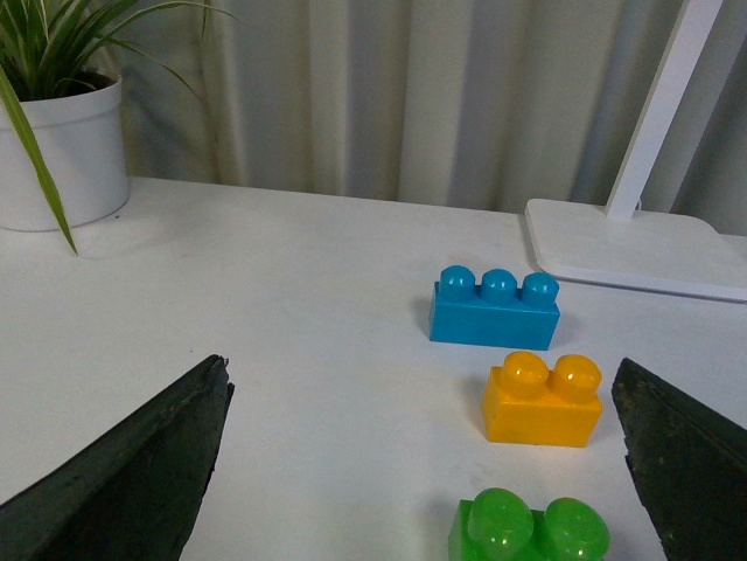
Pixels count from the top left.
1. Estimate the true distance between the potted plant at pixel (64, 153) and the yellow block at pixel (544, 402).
Roughly 19.3 inches in a straight line.
